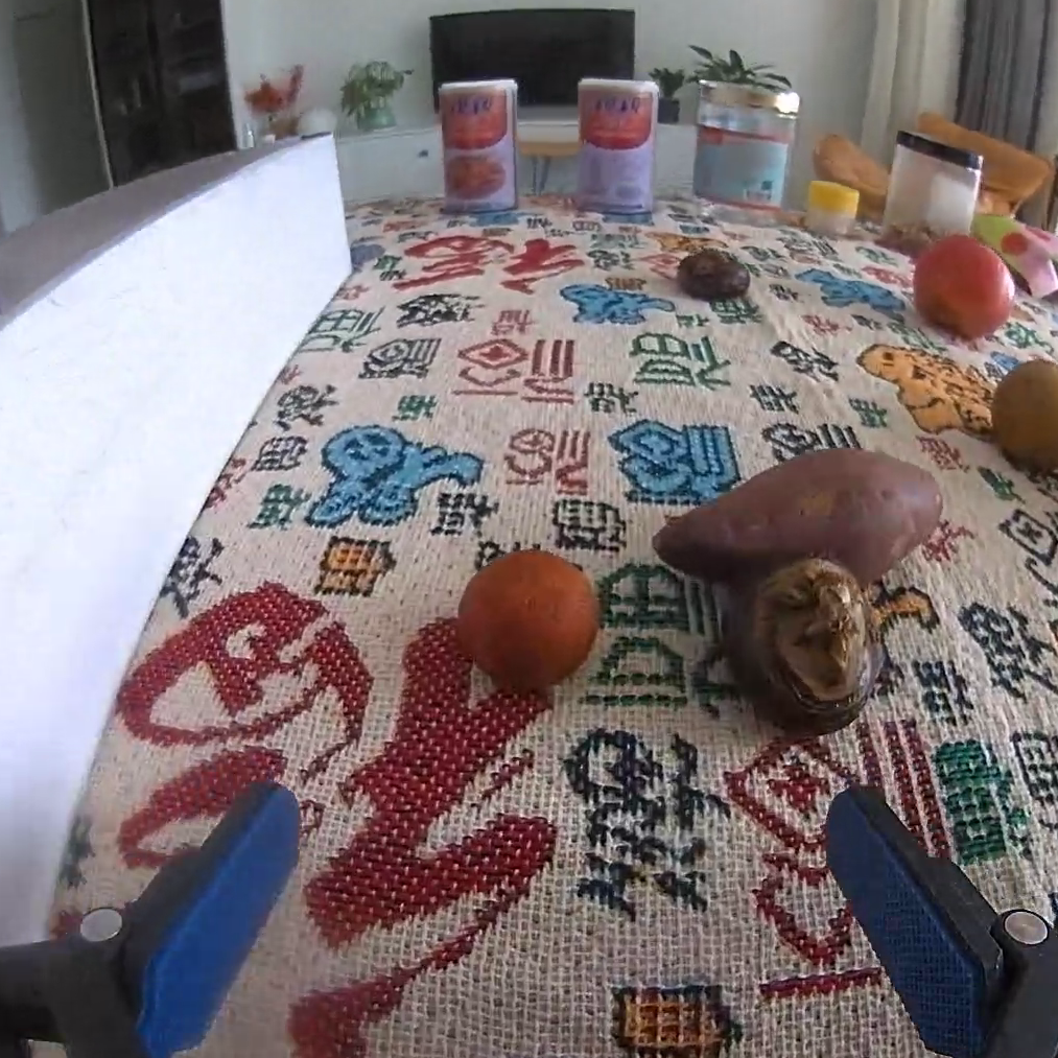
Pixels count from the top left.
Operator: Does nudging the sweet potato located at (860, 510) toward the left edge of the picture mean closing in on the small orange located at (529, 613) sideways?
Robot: yes
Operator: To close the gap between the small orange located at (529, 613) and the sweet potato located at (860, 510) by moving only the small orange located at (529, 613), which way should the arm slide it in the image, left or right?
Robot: right
